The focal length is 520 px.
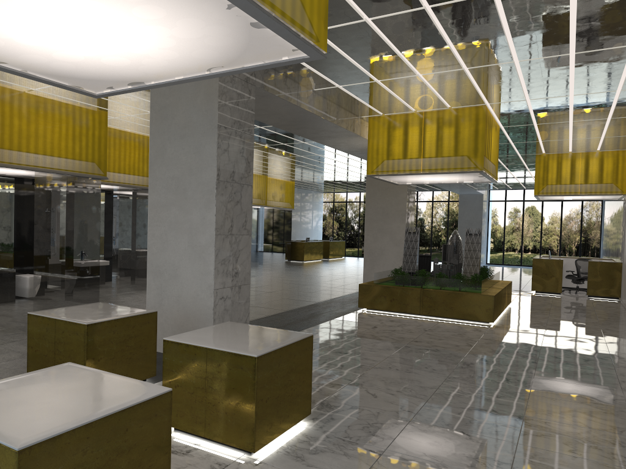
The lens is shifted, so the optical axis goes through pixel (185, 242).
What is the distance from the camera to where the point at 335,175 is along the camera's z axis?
32.9 meters

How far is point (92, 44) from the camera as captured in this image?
4.75m

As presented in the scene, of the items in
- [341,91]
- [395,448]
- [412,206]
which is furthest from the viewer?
[412,206]

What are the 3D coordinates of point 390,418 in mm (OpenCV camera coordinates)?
(2745, 2364, 7018)

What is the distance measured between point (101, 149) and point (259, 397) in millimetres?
11453

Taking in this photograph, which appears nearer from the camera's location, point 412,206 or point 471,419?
point 471,419

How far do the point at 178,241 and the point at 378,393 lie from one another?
436 cm

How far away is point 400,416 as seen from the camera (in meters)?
7.09

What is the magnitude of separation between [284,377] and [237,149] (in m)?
5.16

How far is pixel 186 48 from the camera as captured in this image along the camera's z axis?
15.7ft

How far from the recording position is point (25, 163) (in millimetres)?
13490

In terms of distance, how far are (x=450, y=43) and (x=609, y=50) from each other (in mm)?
2890

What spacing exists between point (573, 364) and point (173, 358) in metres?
8.71

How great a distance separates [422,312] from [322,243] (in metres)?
26.7

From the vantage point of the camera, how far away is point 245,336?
6502mm

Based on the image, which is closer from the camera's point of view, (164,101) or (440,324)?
(164,101)

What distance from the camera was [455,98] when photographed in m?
13.2

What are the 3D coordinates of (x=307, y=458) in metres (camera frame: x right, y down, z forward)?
(1.32, 2.37, 5.71)

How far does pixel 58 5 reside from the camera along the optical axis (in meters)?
3.91

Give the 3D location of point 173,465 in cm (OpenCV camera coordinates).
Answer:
(-14, 234, 548)

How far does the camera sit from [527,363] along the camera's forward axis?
10.2 metres

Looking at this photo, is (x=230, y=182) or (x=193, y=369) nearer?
(x=193, y=369)

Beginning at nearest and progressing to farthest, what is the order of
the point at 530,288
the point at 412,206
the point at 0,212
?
the point at 0,212 → the point at 412,206 → the point at 530,288
